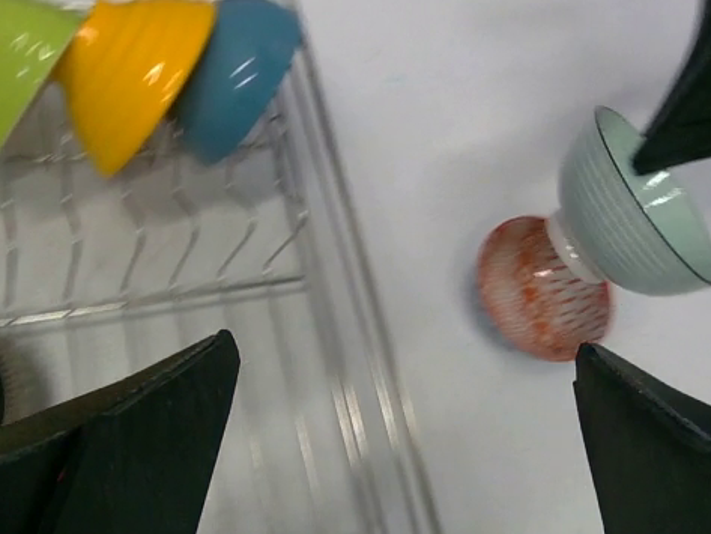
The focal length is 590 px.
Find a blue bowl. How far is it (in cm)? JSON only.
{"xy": [241, 69], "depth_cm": 33.6}
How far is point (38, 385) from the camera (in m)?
0.35
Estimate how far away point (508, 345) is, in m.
0.48
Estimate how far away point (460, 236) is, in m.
0.50
